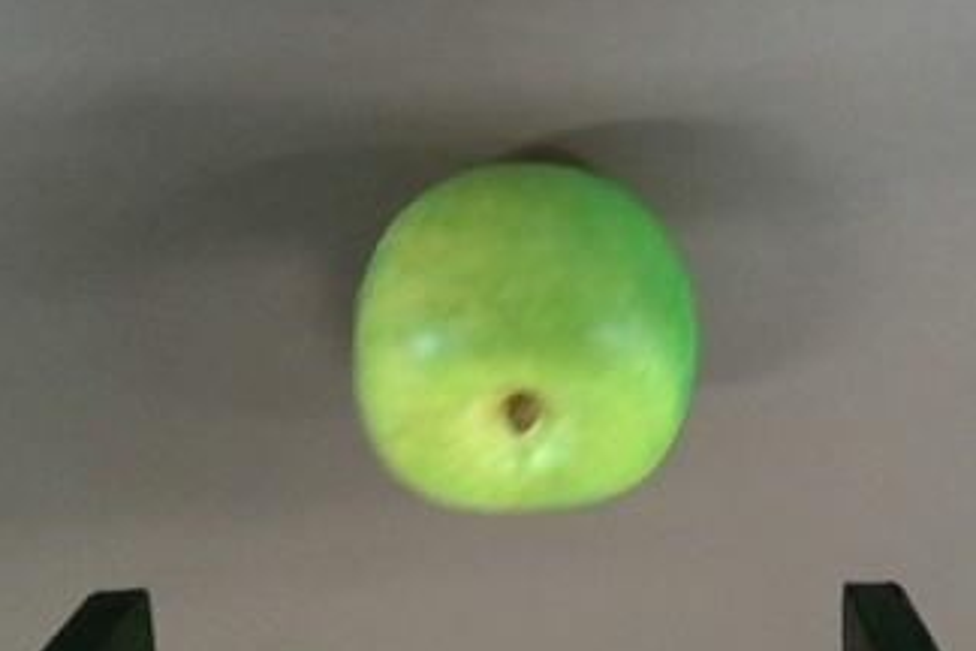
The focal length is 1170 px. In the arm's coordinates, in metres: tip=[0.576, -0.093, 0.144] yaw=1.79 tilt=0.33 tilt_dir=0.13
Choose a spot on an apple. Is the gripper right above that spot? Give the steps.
Apple: pixel (525, 311)
Where the gripper would land: (531, 298)
Offset right in the picture ≈ -0.002 m
Offset up in the picture ≈ -0.003 m
Picture right, in the arm's axes = (cos(yaw), sin(yaw)) = (cos(1.79), sin(1.79)) = (-0.217, 0.976)
Picture up, in the arm's axes = (-sin(yaw), cos(yaw)) = (-0.976, -0.217)
Move = offset right · picture right + offset up · picture up = -0.002 · (-0.217, 0.976) + (-0.003) · (-0.976, -0.217) = (0.003, -0.001) m
New position = tip + move = (0.576, -0.093) + (0.003, -0.001) = (0.579, -0.094) m
Distance to move = √(0.003² + (-0.001)²) = 0.003 m
Lined up (within 0.02 m)? 0.003 < 0.02, so yes
